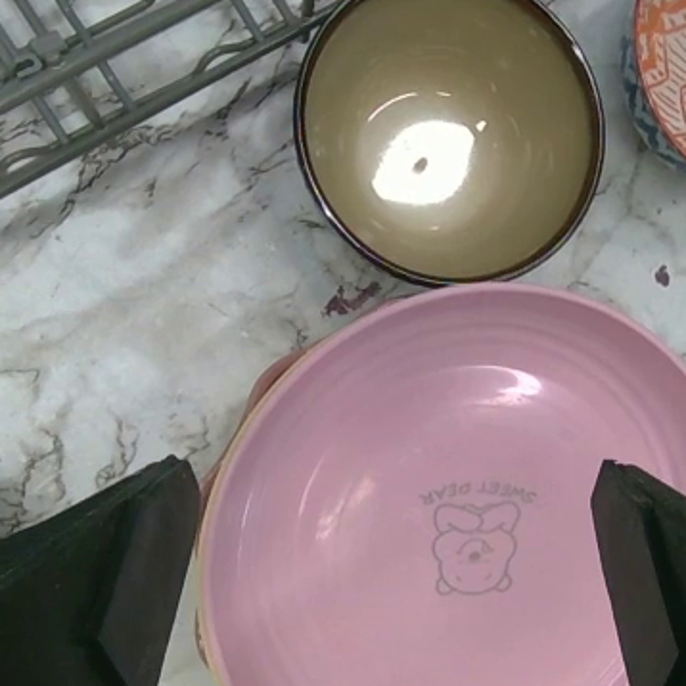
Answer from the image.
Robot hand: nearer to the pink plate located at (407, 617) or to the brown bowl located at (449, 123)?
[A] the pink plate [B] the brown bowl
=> A
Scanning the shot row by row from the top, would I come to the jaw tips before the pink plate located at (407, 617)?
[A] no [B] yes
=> B
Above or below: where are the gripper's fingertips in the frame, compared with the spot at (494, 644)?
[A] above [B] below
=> A
